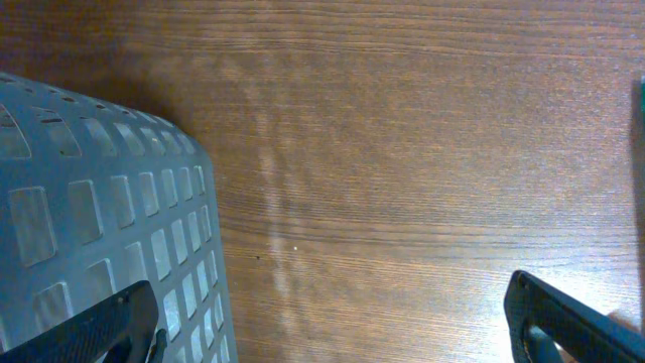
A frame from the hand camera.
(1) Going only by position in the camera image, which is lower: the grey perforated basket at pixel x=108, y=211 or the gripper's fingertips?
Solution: The gripper's fingertips
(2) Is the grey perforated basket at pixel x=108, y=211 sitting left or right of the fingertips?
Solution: Left
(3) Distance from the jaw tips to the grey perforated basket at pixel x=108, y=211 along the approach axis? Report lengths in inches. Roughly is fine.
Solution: Approximately 2 inches
